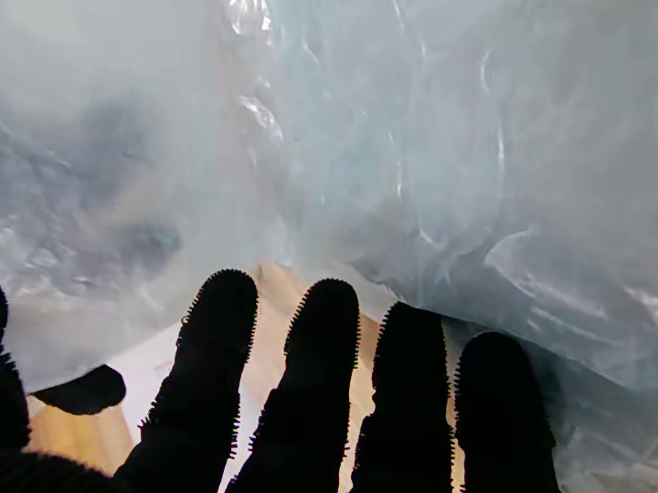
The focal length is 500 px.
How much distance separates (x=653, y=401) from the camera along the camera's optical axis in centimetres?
9.7

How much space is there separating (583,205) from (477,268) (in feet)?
0.084

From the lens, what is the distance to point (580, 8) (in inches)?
3.17

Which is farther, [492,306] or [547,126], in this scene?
[492,306]

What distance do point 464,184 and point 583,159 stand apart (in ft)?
0.076

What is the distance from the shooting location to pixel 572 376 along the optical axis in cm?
10.6

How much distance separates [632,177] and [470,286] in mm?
39

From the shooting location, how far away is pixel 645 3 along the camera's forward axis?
74 millimetres

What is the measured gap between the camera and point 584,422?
0.357 feet

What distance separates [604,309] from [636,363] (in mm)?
12

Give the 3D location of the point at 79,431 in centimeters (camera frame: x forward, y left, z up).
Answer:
(46.2, 24.8, -18.4)

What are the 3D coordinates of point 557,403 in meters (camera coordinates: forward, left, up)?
(0.111, -0.047, -0.033)

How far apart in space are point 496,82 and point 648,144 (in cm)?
2.6

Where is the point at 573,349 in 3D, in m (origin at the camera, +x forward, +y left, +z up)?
(0.103, -0.047, -0.020)

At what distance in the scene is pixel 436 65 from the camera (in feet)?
0.335

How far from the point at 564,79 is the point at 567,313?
1.67 inches

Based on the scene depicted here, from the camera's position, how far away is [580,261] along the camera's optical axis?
9.5 centimetres

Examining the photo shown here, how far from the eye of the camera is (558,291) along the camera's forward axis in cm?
9.9

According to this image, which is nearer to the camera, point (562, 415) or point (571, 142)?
point (571, 142)

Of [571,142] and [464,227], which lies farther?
[464,227]

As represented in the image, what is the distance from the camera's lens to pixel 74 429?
46.3 cm
